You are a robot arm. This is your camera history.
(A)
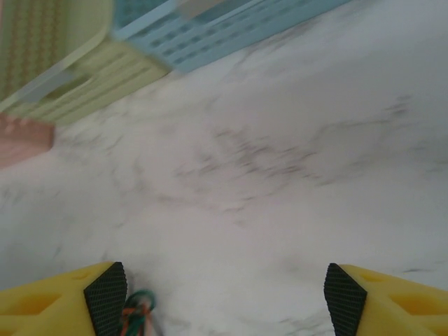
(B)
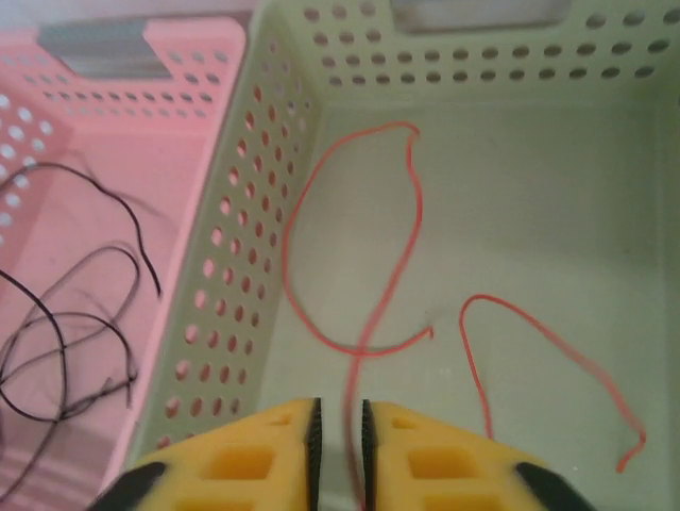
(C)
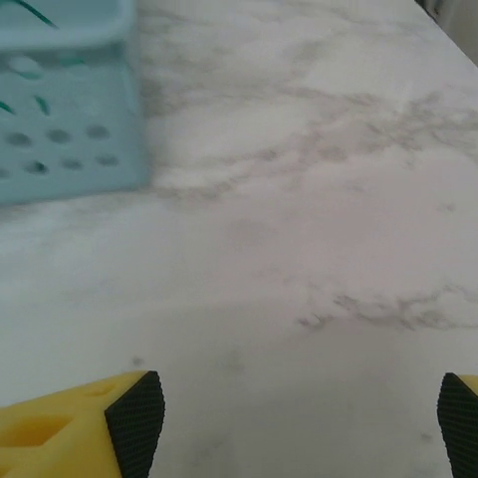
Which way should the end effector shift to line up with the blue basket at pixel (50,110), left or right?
Left

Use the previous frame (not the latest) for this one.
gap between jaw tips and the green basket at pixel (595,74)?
Around 8.4 inches

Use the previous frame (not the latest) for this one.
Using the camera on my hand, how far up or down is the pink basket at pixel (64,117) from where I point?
Up 1.3 inches

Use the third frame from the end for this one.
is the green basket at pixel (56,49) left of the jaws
Yes

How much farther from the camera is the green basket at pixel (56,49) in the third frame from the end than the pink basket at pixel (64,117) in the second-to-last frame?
3.5 inches

